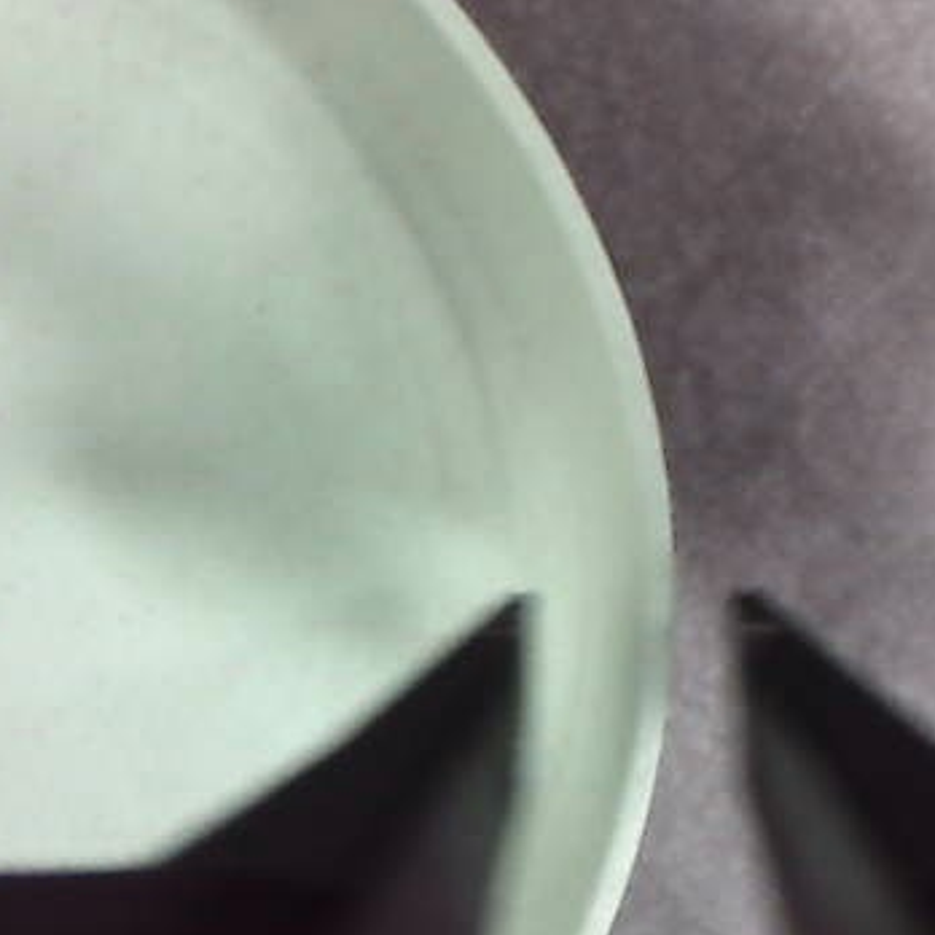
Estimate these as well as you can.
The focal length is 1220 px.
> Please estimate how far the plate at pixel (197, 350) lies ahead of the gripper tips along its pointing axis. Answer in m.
0.03 meters
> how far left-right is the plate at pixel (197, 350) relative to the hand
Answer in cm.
Left 6 centimeters
